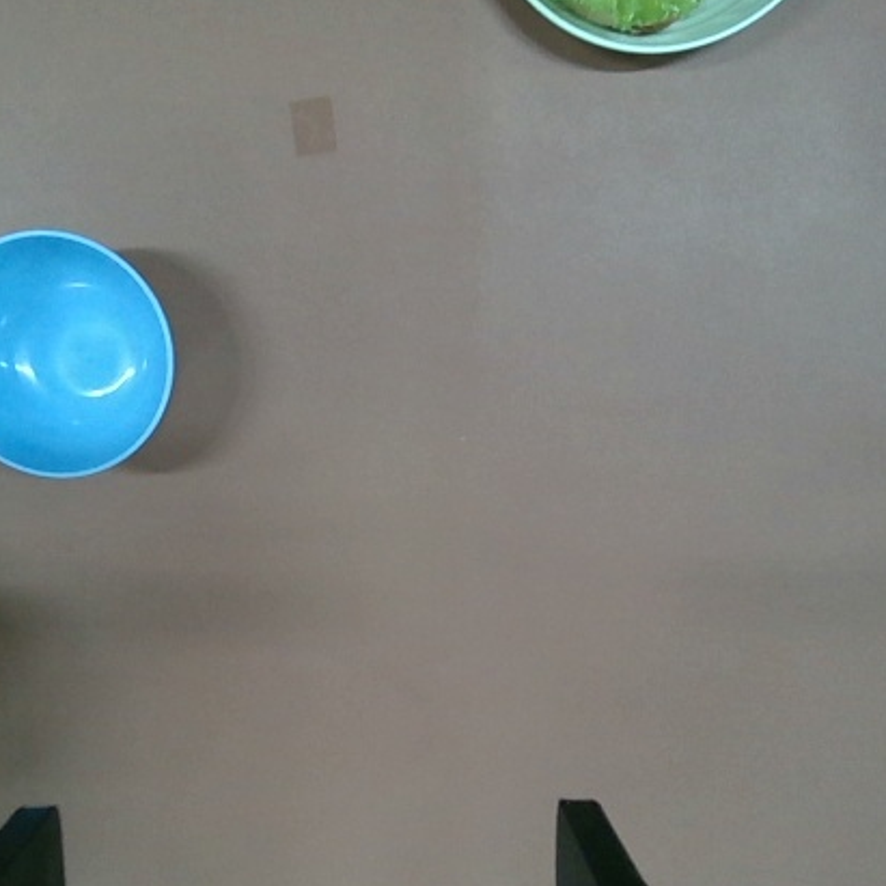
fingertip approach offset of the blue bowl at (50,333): 34.6 centimetres
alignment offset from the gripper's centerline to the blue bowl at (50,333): left by 17.9 centimetres, up by 13.4 centimetres
